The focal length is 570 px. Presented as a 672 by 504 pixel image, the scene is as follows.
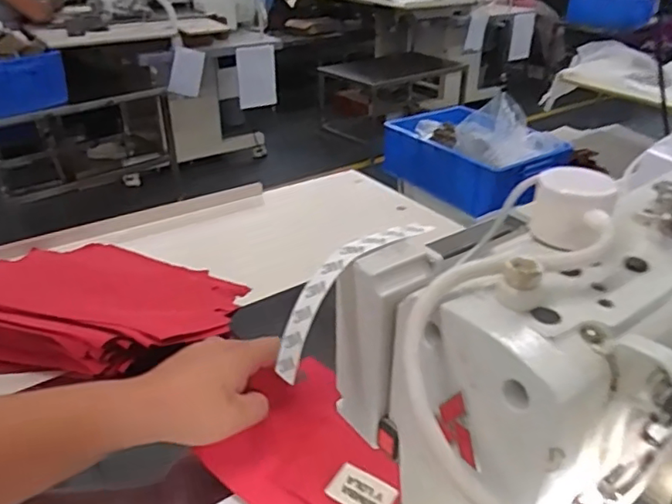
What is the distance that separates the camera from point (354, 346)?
0.341 m

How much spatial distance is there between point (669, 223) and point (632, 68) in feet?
5.656

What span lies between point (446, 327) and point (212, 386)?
0.796 feet

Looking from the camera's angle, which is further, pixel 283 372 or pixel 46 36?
pixel 46 36

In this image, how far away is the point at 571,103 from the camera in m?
1.860

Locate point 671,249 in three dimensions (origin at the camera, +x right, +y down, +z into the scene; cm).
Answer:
(17.9, -0.1, 30.5)

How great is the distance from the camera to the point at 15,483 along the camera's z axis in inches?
15.97

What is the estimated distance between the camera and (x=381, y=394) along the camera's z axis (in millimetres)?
344

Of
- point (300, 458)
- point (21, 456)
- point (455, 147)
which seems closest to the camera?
point (21, 456)

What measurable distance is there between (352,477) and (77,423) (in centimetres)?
21.8

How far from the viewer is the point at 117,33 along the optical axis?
245.3 centimetres

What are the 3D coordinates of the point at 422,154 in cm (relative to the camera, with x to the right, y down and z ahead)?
(27.0, -30.1, 177.4)

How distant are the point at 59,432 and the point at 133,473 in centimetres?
13.1

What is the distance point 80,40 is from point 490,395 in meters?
2.618

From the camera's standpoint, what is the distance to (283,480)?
470 mm

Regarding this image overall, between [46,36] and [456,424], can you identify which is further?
[46,36]

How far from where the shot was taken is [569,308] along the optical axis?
0.259 meters

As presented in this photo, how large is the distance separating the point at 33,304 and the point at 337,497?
39.7cm

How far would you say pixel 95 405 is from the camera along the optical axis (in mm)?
422

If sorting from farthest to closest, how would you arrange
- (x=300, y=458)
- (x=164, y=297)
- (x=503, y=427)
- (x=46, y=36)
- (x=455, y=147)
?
(x=46, y=36)
(x=455, y=147)
(x=164, y=297)
(x=300, y=458)
(x=503, y=427)

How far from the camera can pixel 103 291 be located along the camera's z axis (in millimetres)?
662

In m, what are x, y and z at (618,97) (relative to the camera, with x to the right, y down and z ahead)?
(0.897, -0.490, 1.815)

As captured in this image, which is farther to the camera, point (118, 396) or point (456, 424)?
point (118, 396)
